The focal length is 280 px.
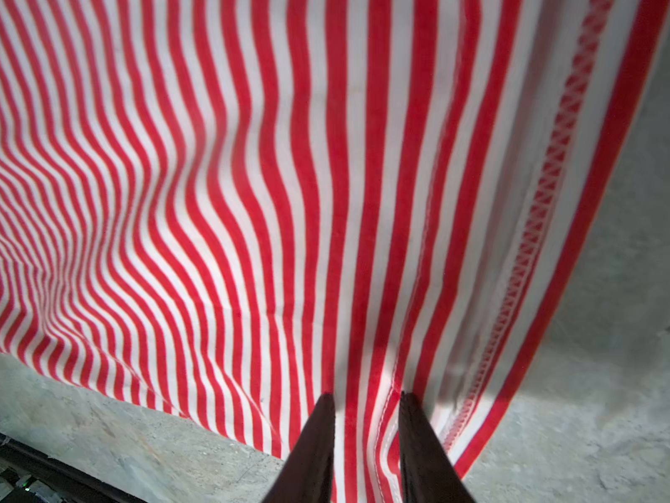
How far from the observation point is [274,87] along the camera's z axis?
7.4 cm

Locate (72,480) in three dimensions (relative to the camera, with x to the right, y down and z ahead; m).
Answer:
(-0.272, 0.224, 0.332)

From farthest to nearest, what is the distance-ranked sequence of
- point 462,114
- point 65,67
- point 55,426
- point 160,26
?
point 55,426 > point 65,67 > point 160,26 > point 462,114

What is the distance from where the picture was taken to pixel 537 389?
3.29 inches

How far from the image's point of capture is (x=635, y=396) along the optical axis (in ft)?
0.237

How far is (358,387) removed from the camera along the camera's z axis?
0.106 m

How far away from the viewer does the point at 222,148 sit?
3.46 inches

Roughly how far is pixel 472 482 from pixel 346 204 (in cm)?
11.9

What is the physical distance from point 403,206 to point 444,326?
0.037m

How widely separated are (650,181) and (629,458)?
3.35 inches

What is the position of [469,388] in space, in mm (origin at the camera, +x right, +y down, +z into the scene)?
(44, 42, 88)

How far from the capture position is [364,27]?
0.062 m

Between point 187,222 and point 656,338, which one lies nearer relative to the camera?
point 656,338

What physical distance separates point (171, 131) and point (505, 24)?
9.5 cm

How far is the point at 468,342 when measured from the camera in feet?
0.271

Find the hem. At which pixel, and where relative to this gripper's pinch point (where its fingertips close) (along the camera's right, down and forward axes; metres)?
(531, 243), offset (0.041, -0.051, -0.028)

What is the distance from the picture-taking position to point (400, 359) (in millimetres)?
94

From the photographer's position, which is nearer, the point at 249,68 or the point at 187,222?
the point at 249,68
